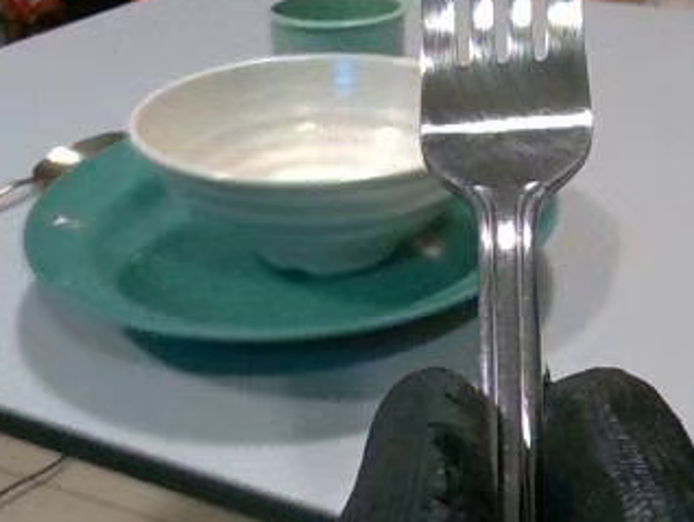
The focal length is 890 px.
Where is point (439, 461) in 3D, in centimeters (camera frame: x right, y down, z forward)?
(0.8, 1.7, 7.2)

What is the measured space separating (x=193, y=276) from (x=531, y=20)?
273 millimetres

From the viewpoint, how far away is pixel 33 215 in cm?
40.0

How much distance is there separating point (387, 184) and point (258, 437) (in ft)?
0.33

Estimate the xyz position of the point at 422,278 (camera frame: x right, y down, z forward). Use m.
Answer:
(0.032, 0.008, 0.366)

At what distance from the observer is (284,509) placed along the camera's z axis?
10.75 inches

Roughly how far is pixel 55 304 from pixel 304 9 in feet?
0.73

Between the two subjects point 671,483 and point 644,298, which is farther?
point 644,298

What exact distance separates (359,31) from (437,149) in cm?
35.8

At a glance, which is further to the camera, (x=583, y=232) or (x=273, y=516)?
(x=583, y=232)

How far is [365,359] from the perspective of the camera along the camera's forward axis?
0.33 m

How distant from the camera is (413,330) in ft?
1.13

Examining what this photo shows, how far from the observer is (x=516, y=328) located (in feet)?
0.34

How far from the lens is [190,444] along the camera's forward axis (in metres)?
0.30

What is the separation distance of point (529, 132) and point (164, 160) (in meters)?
0.24

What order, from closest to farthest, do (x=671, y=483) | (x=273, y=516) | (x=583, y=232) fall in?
(x=671, y=483) < (x=273, y=516) < (x=583, y=232)

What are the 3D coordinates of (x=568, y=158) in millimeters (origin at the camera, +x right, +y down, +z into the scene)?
(30, -14, 119)

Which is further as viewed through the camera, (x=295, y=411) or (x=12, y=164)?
(x=12, y=164)

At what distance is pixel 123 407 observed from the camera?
320 millimetres

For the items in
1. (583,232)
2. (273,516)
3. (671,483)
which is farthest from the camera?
(583,232)

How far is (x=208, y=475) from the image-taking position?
0.29 meters

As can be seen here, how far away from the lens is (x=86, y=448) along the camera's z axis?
312 mm

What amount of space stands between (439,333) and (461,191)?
22.5cm
